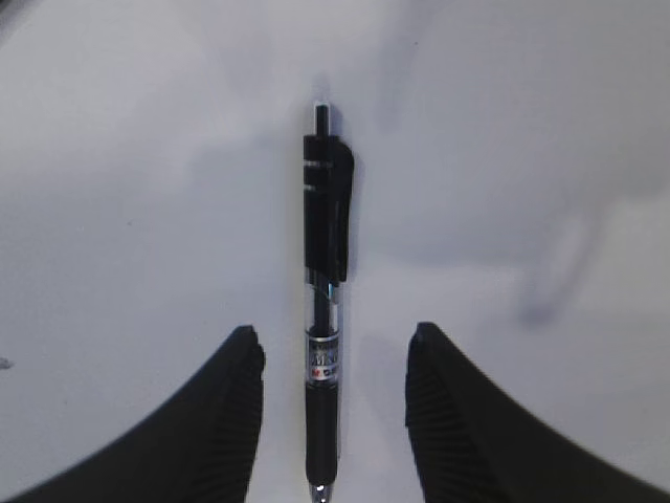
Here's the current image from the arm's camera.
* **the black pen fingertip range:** 2.5 inches.
